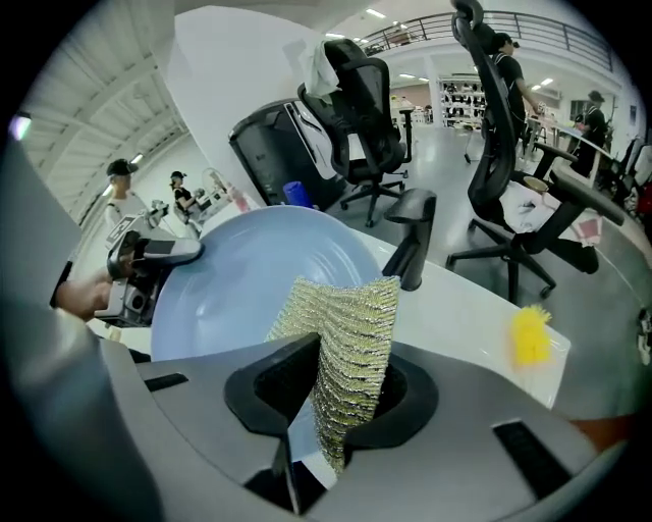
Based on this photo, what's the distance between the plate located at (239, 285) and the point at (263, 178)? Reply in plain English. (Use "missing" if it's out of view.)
I get 56.1 inches.
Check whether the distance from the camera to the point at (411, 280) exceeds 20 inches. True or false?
false
